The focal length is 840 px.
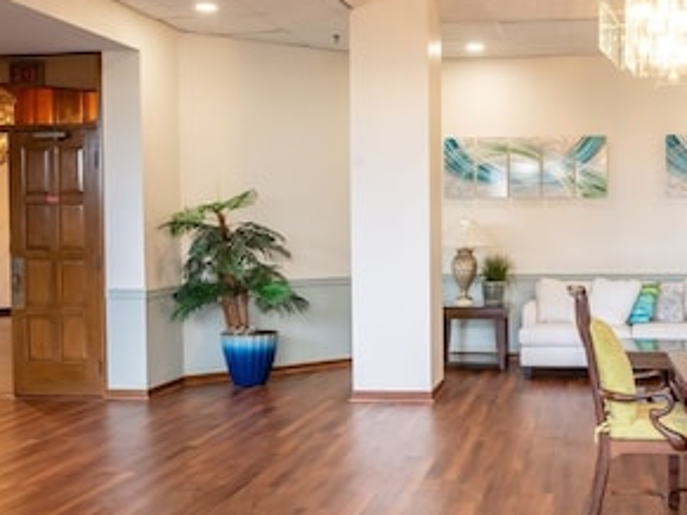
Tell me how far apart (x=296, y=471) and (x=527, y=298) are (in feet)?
13.8

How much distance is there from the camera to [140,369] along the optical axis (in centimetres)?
713

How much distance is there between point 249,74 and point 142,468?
3965mm

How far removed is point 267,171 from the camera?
7.88 m

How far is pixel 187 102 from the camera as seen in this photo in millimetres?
7614

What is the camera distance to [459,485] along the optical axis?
14.5ft

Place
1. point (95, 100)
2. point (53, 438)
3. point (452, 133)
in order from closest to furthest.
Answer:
point (53, 438), point (95, 100), point (452, 133)

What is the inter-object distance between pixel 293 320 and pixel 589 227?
3.03 metres

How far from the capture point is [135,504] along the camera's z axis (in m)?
4.41

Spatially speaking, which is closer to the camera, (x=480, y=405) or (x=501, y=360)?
(x=480, y=405)

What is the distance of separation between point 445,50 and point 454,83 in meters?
0.43

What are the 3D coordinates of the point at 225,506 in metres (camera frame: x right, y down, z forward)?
(-0.56, 1.21, 4.28)

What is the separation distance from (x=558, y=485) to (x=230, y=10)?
4.38m

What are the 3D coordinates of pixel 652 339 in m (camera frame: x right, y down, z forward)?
(2.70, 0.72, 7.06)

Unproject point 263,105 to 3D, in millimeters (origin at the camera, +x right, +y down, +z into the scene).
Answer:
(-702, -1388, 7844)

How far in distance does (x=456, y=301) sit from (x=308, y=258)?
4.83 ft

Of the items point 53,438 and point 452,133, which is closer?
point 53,438

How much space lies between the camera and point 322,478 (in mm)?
4656

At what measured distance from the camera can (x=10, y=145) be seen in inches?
290

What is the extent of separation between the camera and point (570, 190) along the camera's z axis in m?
8.20

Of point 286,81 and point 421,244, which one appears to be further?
point 286,81

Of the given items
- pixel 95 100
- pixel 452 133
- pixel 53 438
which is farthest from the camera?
pixel 452 133

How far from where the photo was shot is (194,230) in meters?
7.56
